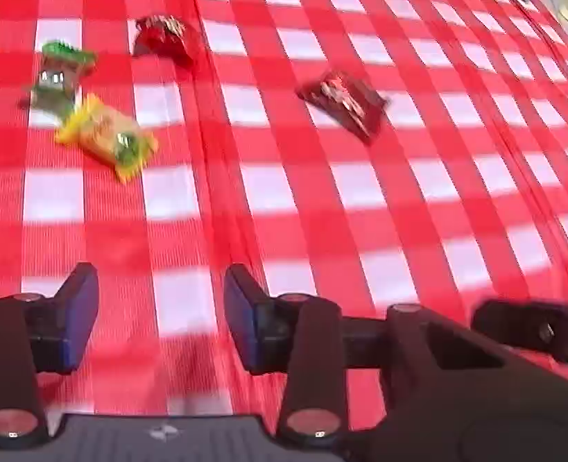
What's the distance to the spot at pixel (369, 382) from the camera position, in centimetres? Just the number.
22.8
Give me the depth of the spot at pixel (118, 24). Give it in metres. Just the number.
0.284
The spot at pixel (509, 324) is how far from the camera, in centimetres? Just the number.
19.9
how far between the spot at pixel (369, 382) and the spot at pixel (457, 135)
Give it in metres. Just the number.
0.188
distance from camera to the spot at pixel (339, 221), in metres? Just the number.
0.269
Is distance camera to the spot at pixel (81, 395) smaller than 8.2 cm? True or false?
False.
